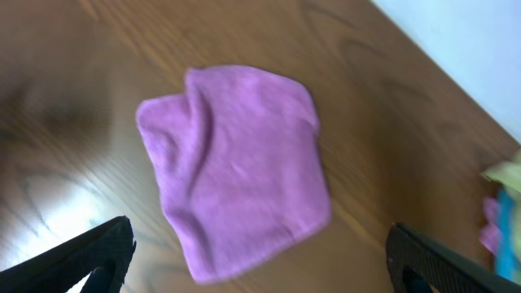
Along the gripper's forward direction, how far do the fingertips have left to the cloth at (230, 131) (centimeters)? 29.7
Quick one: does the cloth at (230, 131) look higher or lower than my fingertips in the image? higher
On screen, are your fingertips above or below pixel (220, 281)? above
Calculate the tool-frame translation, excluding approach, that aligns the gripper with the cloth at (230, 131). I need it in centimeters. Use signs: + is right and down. [-4.3, 7.5]
